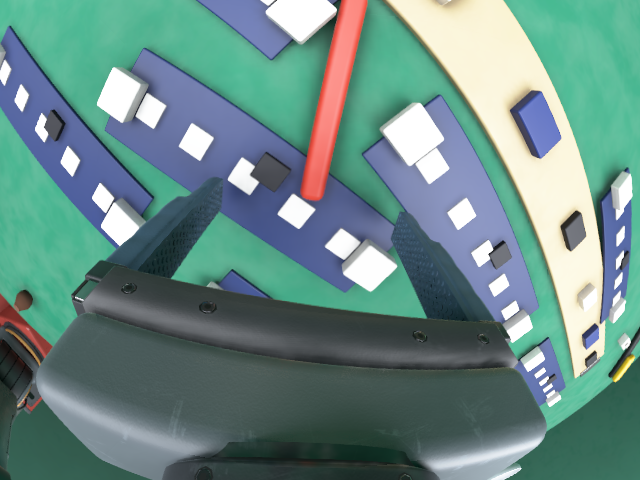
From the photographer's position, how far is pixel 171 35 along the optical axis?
0.16 metres

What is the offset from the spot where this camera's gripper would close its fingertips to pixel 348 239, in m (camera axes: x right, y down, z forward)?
(0.031, 0.022, 0.034)

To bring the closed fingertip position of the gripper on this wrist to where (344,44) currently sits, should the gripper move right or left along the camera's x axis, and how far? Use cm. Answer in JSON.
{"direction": "right", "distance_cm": 2.3}

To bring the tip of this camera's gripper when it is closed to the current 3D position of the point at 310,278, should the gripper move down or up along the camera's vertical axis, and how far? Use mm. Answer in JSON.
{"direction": "down", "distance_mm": 58}

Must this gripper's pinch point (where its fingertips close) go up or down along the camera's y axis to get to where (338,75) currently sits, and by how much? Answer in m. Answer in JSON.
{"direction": "up", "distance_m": 0.088}

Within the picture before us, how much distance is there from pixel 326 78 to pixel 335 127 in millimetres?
35

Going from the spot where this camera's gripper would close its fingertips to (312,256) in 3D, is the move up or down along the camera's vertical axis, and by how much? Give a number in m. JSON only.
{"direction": "down", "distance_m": 0.037}

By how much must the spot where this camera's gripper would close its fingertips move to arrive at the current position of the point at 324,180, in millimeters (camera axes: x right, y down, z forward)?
(10, -21, 3)

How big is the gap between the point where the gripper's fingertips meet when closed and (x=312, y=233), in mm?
38

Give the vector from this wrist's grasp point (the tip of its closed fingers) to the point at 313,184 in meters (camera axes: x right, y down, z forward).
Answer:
(0.002, -0.018, 0.002)

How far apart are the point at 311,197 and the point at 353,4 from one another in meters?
0.14

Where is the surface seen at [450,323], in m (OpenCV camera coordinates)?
(0.042, 0.027, 0.083)

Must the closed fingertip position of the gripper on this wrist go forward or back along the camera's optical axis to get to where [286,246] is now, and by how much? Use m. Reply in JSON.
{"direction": "forward", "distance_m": 0.040}

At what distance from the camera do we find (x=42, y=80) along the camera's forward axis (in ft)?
0.52

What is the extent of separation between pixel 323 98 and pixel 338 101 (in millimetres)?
10

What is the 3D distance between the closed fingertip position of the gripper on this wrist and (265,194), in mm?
42

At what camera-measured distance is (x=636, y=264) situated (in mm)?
283

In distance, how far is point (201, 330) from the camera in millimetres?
63

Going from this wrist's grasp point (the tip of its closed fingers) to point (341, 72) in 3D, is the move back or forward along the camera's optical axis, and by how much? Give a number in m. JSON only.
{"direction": "back", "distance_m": 0.035}

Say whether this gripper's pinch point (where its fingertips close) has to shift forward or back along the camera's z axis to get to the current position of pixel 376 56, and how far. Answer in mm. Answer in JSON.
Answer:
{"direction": "back", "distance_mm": 27}
